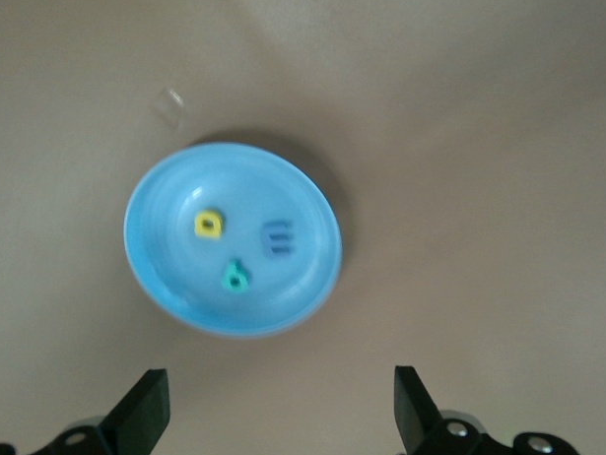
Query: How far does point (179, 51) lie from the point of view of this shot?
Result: around 30.2 cm
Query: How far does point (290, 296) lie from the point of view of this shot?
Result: around 38.9 cm
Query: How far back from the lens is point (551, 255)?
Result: around 37.4 cm
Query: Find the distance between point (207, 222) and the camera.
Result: around 36.1 cm
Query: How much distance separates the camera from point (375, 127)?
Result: around 32.5 cm
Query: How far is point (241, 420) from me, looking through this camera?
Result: around 48.1 cm
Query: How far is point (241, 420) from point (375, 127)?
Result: around 39.1 cm
